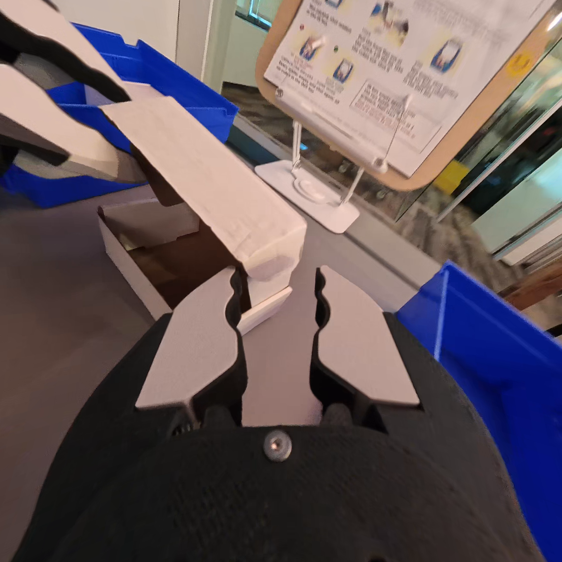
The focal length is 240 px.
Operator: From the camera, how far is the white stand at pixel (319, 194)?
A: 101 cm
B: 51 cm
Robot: B
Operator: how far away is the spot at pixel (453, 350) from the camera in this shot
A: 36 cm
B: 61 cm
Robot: A
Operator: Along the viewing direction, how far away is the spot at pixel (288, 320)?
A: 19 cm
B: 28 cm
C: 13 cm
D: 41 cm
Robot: B
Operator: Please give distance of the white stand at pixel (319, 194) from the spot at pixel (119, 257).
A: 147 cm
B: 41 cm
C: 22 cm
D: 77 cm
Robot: B
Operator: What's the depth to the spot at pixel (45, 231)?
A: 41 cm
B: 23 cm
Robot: B
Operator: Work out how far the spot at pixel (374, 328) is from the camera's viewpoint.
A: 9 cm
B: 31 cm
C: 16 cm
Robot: A
